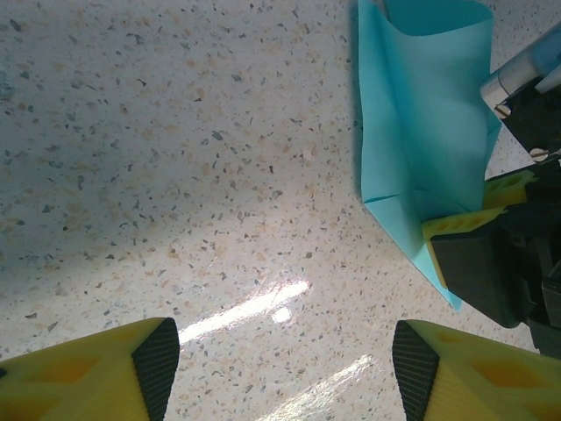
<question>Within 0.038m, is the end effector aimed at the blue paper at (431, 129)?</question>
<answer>no</answer>
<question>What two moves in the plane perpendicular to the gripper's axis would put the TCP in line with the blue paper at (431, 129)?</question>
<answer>0.080m to the right / 0.027m up</answer>
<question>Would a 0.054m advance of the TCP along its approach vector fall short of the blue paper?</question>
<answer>yes</answer>
